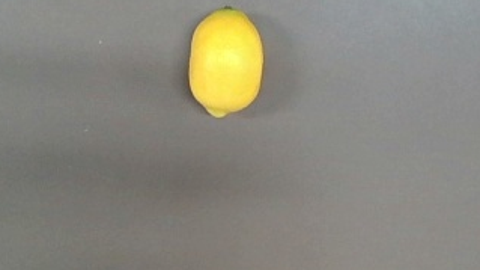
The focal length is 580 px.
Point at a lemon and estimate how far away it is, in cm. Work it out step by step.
Location: (226, 62)
Edges: (226, 8), (226, 113)
Apparent size = 113 − 8 = 105 px
Physical size ≈ 8.6 cm
Depth = focal length × physical size / apparent size = 580 × 8.6 / 105 = 47.5 cm
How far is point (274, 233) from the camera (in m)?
0.55
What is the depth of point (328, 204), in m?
0.55
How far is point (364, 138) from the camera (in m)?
0.53
